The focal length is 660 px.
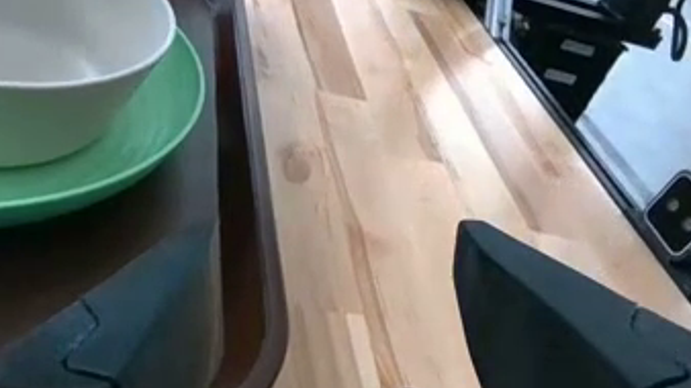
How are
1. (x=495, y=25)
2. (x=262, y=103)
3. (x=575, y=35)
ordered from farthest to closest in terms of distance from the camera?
(x=575, y=35) > (x=495, y=25) > (x=262, y=103)

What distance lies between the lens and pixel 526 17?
864 mm

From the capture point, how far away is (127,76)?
283 millimetres

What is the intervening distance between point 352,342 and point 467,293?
219 mm

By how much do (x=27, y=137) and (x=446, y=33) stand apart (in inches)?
19.92

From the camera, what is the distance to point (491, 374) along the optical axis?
9.4 cm

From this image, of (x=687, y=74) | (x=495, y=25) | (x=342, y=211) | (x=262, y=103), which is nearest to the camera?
(x=342, y=211)

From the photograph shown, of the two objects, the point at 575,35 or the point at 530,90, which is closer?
the point at 530,90

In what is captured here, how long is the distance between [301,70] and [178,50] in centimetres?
14.3

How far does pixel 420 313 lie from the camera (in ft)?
1.128

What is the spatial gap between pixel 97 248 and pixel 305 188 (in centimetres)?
13.4

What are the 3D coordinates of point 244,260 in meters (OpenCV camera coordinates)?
(-0.048, 0.031, 0.309)

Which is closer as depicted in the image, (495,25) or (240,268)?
(240,268)

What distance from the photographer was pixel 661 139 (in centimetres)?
333.7

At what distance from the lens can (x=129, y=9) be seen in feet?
1.160

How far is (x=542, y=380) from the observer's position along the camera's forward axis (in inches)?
3.16

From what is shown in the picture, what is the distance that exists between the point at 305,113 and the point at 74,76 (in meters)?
0.158

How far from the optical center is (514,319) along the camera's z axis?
0.086 metres

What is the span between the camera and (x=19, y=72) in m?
0.361

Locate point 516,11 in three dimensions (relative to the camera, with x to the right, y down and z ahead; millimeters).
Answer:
(218, -236, 858)

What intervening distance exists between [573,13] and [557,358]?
0.881 m

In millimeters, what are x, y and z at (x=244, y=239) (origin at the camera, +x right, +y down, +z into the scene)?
(-49, 22, 318)

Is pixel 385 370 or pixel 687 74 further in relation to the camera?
pixel 687 74
